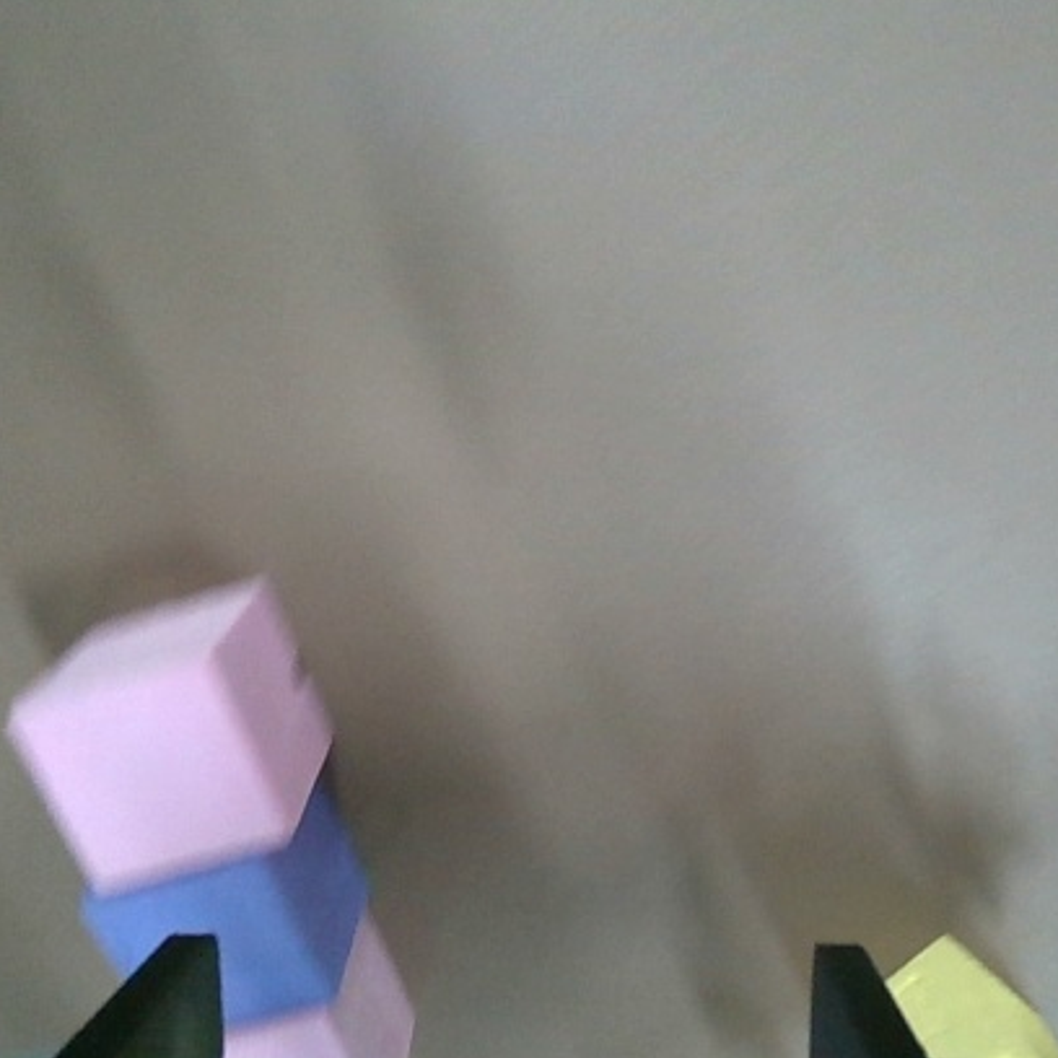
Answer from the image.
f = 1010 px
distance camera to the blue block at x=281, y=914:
295 millimetres
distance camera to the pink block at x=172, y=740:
272 millimetres
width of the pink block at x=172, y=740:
85 millimetres
